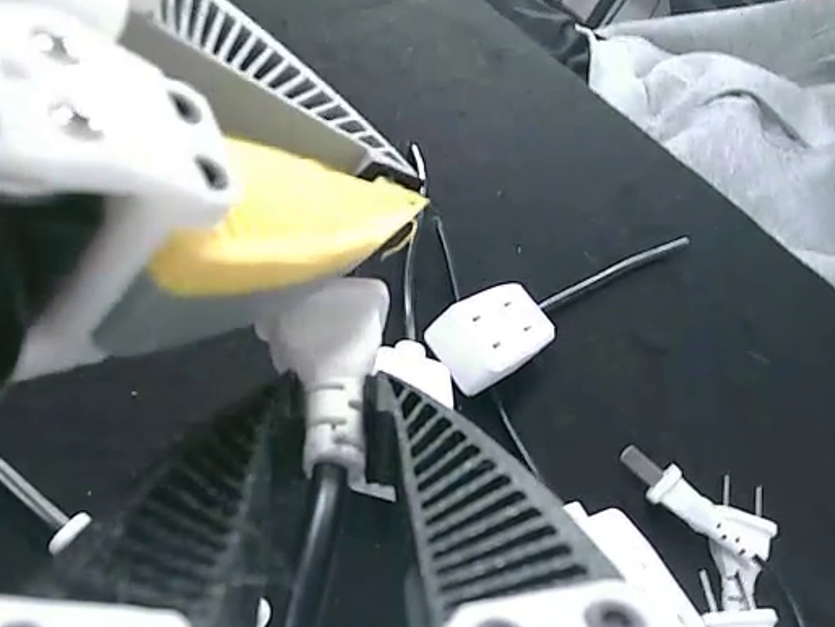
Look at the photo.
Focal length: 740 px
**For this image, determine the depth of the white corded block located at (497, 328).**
About 26.6 centimeters.

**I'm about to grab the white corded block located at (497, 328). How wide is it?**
About 3.1 centimeters.

